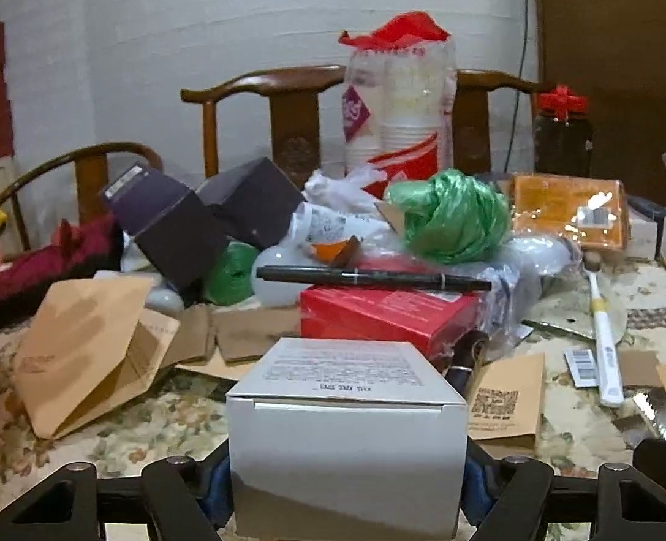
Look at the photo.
In the real scene, the spot at (334,19) and the spot at (573,60) are separated by 0.69 meters, point to point.
Comparing how far the spot at (139,221) and the spot at (573,60) are from the camera, the farther is the spot at (573,60).
Measured point to point, the spot at (627,73) and the spot at (460,32) are 0.54 meters apart.
From the lens, the spot at (460,32) is about 1.23 meters away.
From the lens, the spot at (453,249) is about 0.30 meters away.
Seen from the camera, the spot at (627,73) lies further off than the spot at (362,203) by about 0.45 meters.
